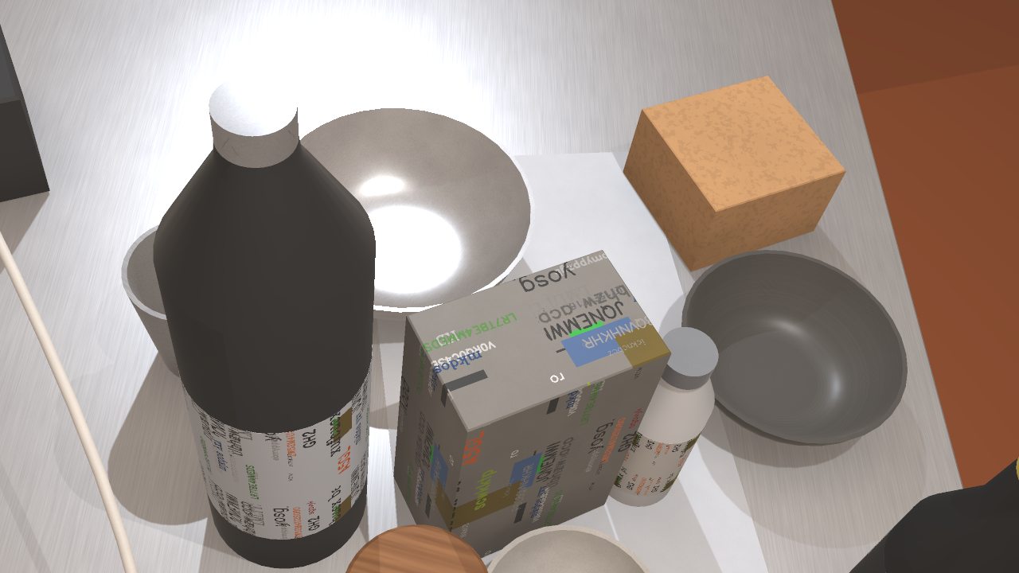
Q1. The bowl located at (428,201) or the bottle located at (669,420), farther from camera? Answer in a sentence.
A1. Given the bowl located at (428,201) and the bottle located at (669,420), the farther one from the lens is the bowl.

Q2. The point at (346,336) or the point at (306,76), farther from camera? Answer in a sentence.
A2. Given the point at (346,336) and the point at (306,76), the farther one from the lens is the point at (306,76).

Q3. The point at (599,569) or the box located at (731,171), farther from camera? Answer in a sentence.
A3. Given the point at (599,569) and the box located at (731,171), the farther one from the lens is the box located at (731,171).

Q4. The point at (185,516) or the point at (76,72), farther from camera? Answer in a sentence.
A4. Given the point at (185,516) and the point at (76,72), the farther one from the lens is the point at (76,72).

